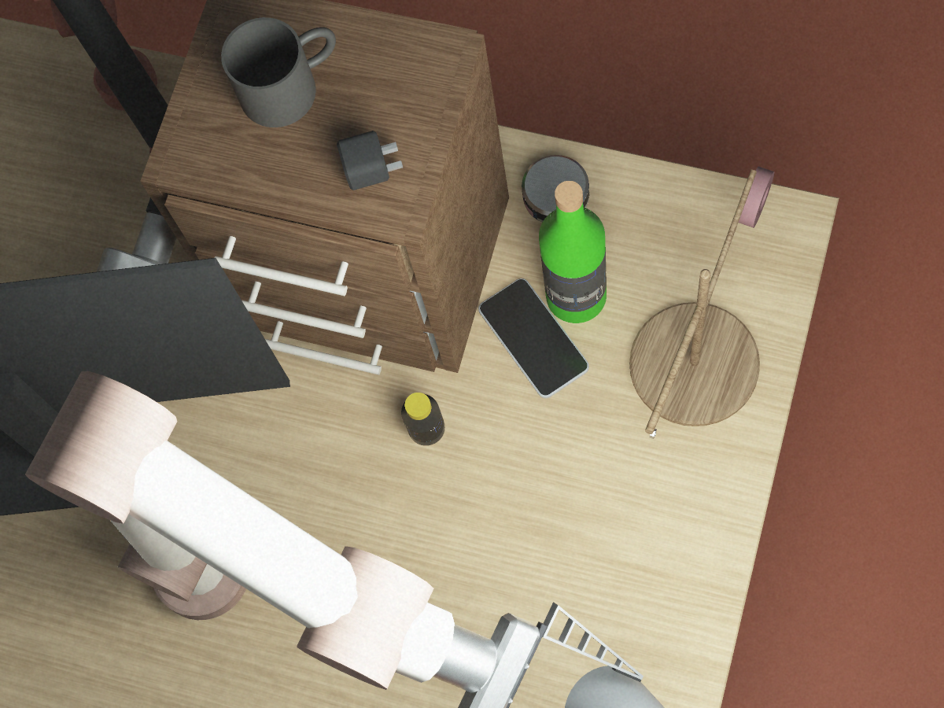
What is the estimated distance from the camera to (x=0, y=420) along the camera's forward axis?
6.109ft

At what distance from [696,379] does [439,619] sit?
0.67m

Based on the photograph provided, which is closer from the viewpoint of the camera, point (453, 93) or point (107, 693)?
point (453, 93)

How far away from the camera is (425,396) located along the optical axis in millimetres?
1939

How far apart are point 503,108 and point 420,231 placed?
1466 mm

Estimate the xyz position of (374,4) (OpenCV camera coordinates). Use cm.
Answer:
(-18.7, -67.5, 318.7)

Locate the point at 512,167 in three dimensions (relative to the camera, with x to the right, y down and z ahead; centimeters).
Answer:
(5.2, -24.0, 213.1)

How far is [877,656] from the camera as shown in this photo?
8.854 feet

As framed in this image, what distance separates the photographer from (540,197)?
81.70 inches

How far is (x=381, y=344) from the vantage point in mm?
1978

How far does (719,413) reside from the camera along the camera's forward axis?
198.4 centimetres

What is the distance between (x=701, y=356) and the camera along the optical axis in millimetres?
2010

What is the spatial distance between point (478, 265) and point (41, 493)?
0.61 metres

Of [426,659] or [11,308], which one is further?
[11,308]

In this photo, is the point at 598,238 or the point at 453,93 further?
the point at 598,238

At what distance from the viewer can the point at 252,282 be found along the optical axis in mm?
1889

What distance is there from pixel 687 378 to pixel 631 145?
3.673 feet
